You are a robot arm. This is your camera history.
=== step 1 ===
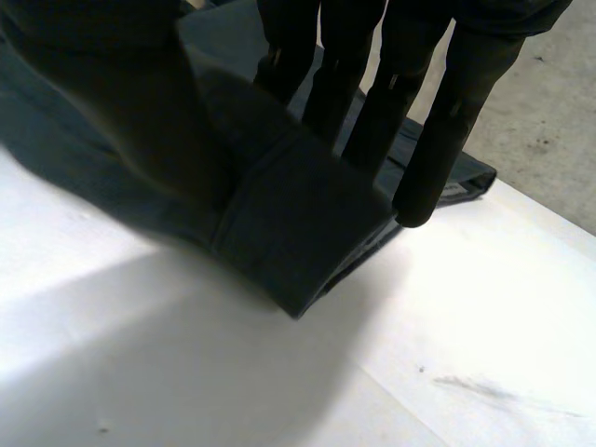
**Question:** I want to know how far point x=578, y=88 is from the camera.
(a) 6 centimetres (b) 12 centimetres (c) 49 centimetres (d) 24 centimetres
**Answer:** c

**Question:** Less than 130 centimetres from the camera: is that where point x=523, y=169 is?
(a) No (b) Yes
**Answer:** b

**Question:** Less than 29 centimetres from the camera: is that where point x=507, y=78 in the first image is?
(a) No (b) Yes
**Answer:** a

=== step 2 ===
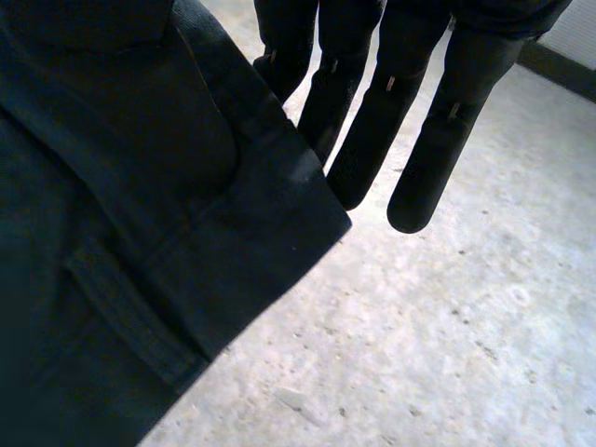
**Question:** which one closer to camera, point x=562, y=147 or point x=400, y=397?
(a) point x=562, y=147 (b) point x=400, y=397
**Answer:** b

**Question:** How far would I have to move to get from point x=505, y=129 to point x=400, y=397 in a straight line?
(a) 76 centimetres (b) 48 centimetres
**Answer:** a

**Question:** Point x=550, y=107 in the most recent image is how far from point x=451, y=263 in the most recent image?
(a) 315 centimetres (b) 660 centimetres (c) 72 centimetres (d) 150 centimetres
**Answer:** c

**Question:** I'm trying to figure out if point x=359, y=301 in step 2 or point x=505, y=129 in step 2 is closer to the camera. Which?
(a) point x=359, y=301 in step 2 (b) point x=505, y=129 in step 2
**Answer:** a

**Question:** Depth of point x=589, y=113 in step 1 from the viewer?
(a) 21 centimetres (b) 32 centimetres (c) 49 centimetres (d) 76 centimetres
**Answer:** c

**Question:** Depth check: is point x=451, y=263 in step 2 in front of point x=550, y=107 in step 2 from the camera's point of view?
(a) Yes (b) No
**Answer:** a

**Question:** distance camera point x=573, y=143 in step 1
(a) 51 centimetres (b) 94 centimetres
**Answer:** a

